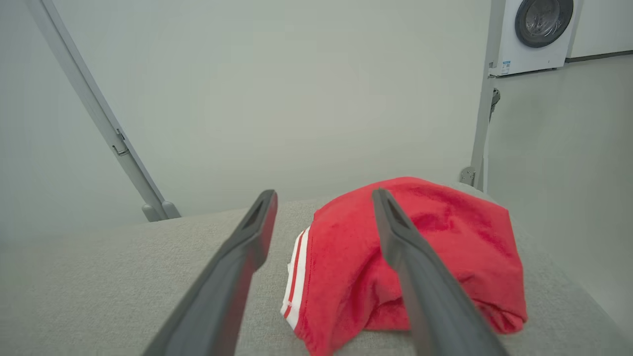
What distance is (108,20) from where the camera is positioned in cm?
40.5

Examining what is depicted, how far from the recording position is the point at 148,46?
16.60 inches

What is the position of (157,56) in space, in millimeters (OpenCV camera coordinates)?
(-287, -217, 430)

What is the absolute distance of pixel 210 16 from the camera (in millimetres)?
416

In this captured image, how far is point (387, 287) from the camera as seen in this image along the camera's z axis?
0.18 metres

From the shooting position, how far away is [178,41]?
0.42 m

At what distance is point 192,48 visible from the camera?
428mm

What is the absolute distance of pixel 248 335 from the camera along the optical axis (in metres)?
0.21

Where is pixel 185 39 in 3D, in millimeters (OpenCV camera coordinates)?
(-231, -243, 422)

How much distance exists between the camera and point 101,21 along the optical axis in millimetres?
404

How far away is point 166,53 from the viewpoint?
1.404 ft
